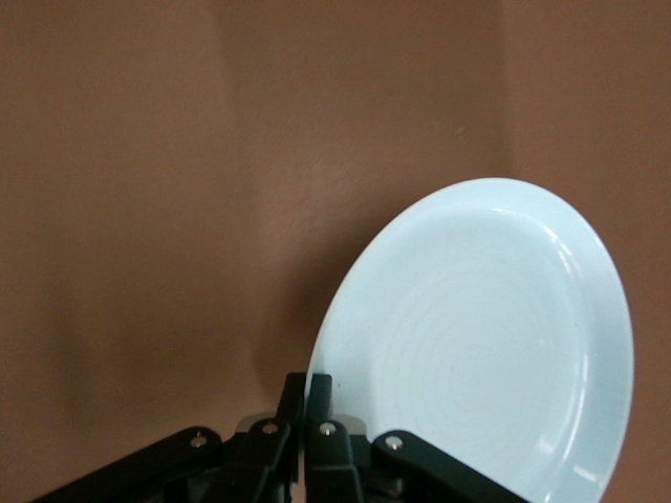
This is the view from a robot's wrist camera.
Locate a plate and estimate the distance from the camera (inches).
(492, 356), 6.9 inches
